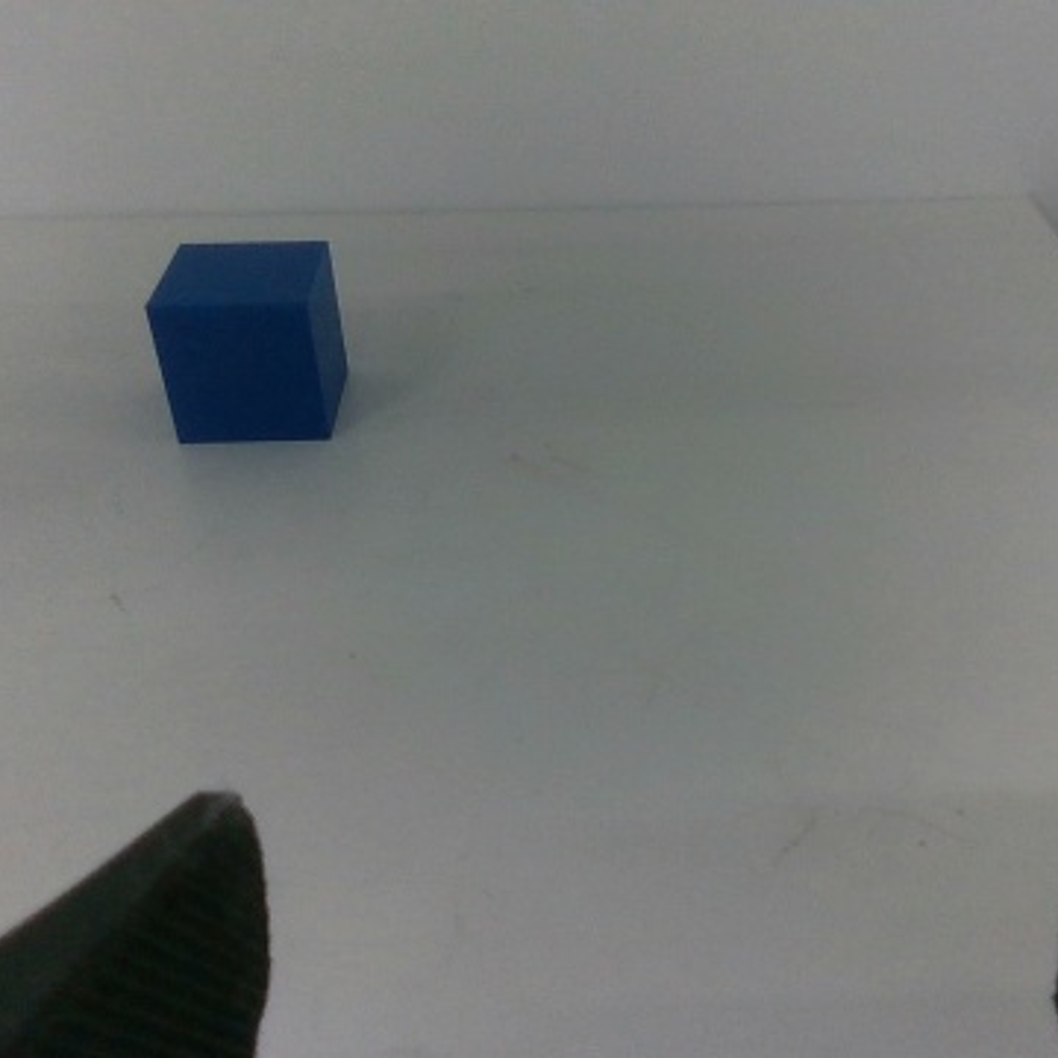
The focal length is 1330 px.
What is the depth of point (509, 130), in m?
0.61
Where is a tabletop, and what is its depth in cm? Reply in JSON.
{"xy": [777, 530], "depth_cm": 41.4}
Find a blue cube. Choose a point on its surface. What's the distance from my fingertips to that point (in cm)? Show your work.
Where the fingertips would meet: at (674, 880), depth ≈ 11.9 cm
Blue cube: at (245, 339), depth ≈ 43.3 cm
Ahead = object depth - fingertip depth = 43.3 - 11.9 = 31.4 cm
Right of the fingertips ≈ -12.2 cm
Down from the fingertips ≈ -9.2 cm
Distance = √(ahead² + right² + down²) = √(31.4² + (-12.2)² + (-9.2)²) = 34.9 cm
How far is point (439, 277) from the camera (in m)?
0.57
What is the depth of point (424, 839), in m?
0.31
